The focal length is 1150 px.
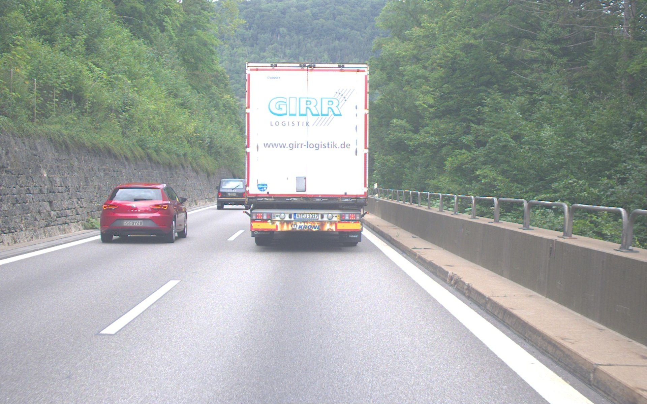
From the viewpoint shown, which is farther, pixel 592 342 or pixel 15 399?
pixel 592 342

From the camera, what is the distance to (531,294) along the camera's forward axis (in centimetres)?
1397

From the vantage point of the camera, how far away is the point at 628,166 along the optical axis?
3273cm

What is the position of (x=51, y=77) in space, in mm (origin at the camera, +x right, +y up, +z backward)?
(-8049, 3553, -34361)

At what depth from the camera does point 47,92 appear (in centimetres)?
3067

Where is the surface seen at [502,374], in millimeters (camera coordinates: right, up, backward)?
(1431, -1387, -9127)

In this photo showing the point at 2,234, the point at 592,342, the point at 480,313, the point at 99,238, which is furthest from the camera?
the point at 99,238

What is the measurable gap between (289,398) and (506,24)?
164 ft

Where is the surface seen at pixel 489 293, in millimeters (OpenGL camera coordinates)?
(2034, -1148, -13973)

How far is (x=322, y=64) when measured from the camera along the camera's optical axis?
23081 mm

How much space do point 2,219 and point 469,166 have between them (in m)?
38.6

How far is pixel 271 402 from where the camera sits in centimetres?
779

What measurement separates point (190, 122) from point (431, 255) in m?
45.2

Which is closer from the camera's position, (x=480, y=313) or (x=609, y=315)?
(x=609, y=315)

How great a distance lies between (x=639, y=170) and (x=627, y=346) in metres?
23.8

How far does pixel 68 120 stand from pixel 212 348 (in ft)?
81.9

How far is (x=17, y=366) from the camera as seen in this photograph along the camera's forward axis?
9180 mm

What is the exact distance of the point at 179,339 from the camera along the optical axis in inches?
424

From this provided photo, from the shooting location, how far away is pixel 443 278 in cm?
1801

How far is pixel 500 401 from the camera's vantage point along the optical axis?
26.2 ft

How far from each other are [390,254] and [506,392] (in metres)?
15.2

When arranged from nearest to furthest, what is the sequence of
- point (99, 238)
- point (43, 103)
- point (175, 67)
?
point (99, 238) → point (43, 103) → point (175, 67)
